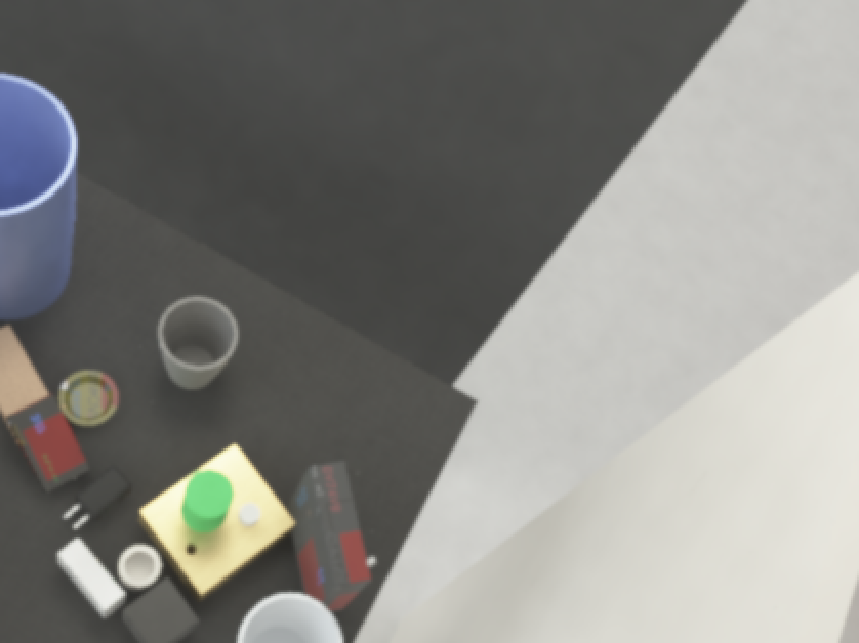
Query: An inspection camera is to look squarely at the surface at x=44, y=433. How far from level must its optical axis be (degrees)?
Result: About 67°
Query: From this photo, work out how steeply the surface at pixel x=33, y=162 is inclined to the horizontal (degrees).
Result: About 87°
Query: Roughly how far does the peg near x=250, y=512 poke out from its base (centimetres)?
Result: About 1.2 cm
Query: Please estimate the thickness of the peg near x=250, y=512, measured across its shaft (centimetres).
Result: About 1.9 cm
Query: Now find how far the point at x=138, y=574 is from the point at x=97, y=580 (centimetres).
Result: About 4.9 cm
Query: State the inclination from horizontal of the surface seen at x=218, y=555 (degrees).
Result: About 0°
